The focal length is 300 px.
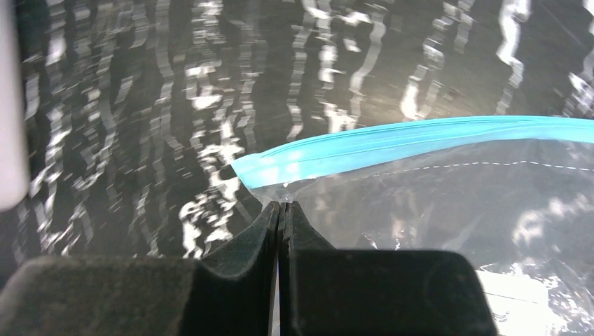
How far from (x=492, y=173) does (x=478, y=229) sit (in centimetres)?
4.3

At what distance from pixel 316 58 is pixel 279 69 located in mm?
32

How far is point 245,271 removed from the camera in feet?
0.207

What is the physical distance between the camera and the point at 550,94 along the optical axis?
20.5 centimetres

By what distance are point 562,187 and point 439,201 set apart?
0.082 m

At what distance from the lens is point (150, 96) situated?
29.7 centimetres

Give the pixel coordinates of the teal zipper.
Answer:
(420, 140)

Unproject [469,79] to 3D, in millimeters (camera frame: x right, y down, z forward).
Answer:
(125, -66, 218)

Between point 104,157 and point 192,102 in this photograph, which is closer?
point 192,102

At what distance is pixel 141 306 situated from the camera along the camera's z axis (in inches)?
1.18

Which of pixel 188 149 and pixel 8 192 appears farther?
pixel 8 192

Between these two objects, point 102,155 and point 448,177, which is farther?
point 102,155

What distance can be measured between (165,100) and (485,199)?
28.8cm

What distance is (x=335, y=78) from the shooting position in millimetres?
245

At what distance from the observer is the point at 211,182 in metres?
0.289

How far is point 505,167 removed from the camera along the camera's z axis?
0.212 m

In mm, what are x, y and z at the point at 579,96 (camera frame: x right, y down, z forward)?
(188, -50, 201)

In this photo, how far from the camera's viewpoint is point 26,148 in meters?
0.351
